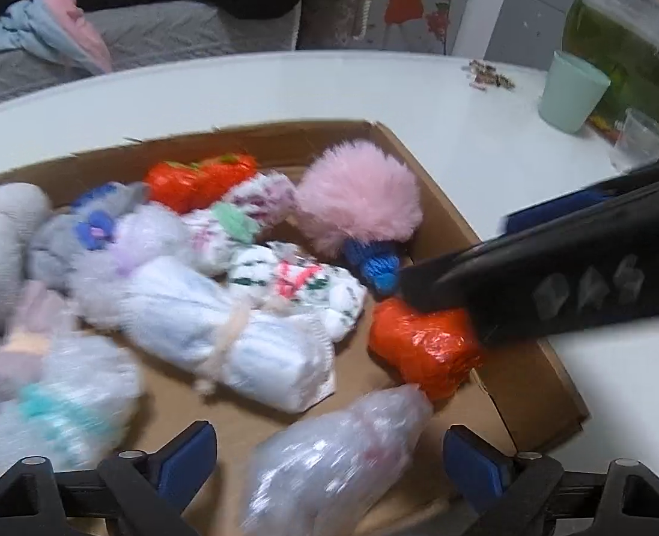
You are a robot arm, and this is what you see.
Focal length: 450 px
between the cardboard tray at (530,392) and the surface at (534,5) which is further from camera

The surface at (534,5).

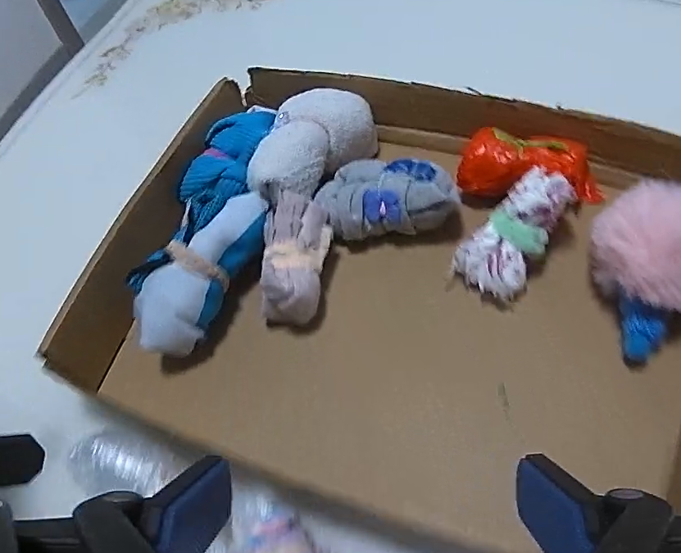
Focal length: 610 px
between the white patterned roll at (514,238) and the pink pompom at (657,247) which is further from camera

The white patterned roll.

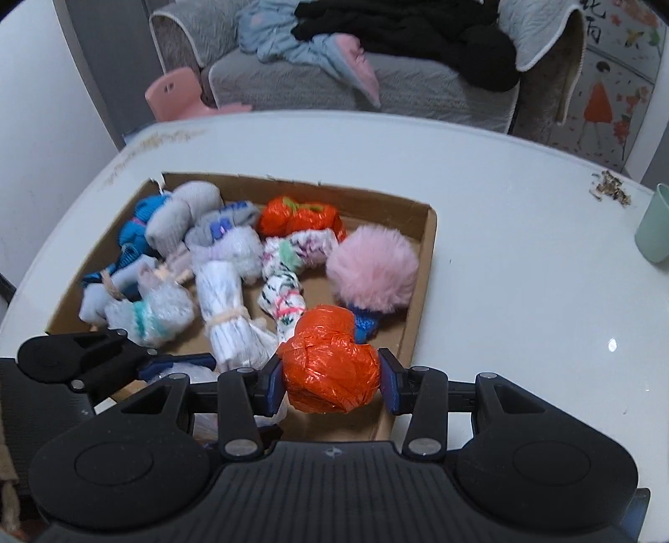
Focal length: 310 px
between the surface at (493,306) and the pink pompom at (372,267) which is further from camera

The surface at (493,306).

